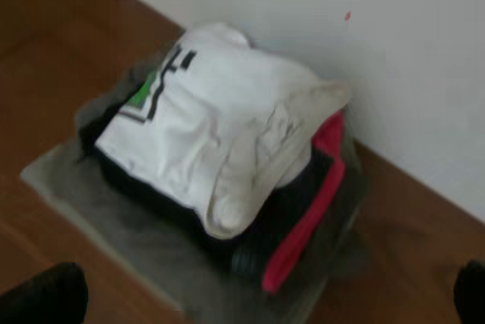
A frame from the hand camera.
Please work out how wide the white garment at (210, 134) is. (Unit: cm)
roughly 17.7 cm
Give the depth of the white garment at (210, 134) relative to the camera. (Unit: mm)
roughly 381 mm
